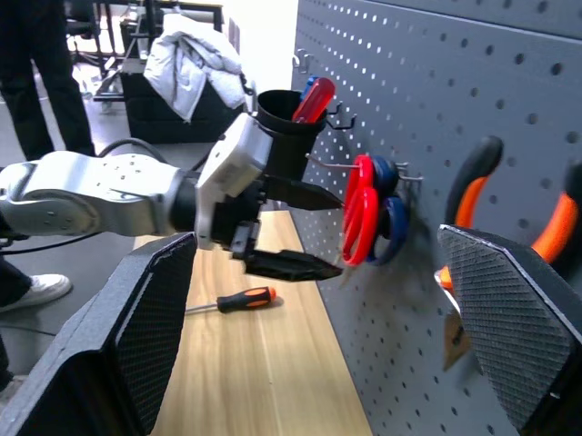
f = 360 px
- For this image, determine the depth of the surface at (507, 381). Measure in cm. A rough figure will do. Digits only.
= 8
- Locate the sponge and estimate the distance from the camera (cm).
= no sponge in view
